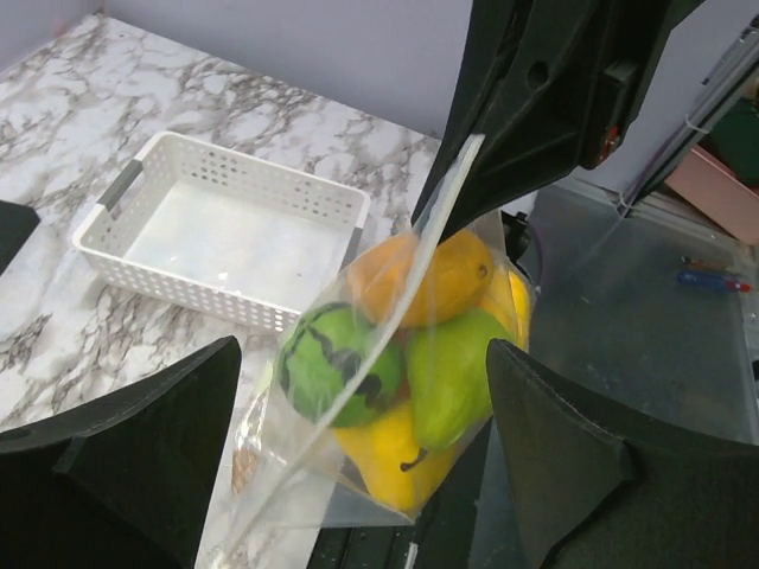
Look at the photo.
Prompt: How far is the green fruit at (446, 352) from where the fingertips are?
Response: 0.104 m

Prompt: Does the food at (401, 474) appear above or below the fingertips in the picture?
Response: Below

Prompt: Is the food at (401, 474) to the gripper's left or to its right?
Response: Right

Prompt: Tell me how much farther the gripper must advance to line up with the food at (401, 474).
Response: 0.006 m

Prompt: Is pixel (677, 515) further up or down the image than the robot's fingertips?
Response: Down

